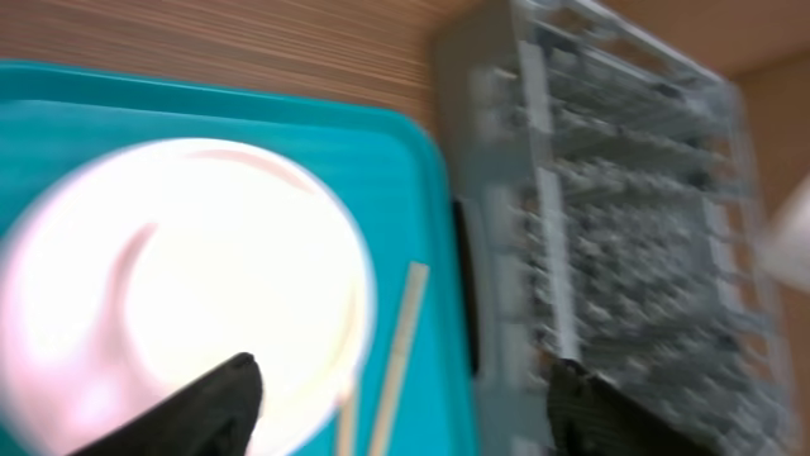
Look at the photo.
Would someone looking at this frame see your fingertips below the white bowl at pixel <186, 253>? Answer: Yes.
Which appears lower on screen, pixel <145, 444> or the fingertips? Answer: Pixel <145, 444> is lower in the frame.
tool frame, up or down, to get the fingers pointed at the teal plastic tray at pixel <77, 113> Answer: You'd move up.
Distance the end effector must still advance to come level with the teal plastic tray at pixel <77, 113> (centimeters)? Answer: About 15.0 centimeters, forward only.
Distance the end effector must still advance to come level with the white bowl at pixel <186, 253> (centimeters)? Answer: About 13.1 centimeters, forward only.
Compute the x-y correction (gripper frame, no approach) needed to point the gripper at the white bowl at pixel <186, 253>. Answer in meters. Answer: Go 0.124 meters left and 0.043 meters down.
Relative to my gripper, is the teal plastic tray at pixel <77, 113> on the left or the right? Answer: That's left.
